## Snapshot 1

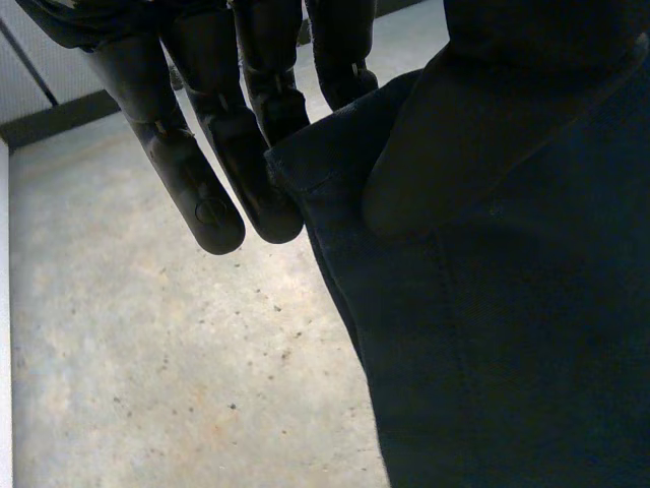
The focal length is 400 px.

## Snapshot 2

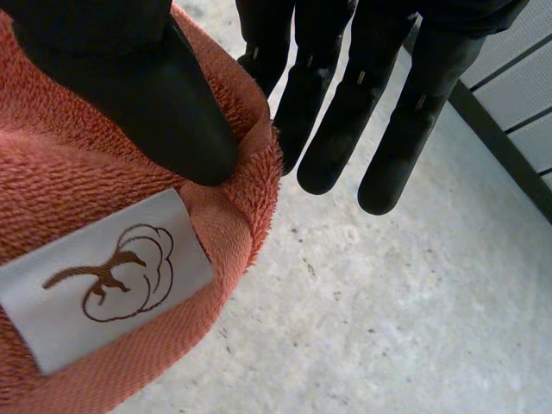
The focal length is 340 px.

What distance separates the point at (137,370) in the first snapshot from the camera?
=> It's 63.4 cm away.
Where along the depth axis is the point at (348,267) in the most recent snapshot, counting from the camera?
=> The point at (348,267) in the most recent snapshot sits about 70.1 cm away.
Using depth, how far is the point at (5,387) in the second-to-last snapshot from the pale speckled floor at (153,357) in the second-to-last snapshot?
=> Around 23.4 cm, point to point.
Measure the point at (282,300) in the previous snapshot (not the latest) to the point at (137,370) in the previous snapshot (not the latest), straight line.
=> I'd say 25.6 cm.
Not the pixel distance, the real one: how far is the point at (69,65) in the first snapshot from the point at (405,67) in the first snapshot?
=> About 98.5 cm apart.
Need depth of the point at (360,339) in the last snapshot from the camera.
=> 64.6 cm.
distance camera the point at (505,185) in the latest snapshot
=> Close to 119.5 cm.
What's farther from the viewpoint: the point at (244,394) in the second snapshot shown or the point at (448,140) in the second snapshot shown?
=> The point at (448,140) in the second snapshot shown is farther.
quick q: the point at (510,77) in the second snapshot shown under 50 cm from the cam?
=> no
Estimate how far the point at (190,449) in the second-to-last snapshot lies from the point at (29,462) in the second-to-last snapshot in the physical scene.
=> The distance is about 23.4 cm.
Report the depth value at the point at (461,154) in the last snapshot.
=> It's roughly 112.3 cm from the lens.
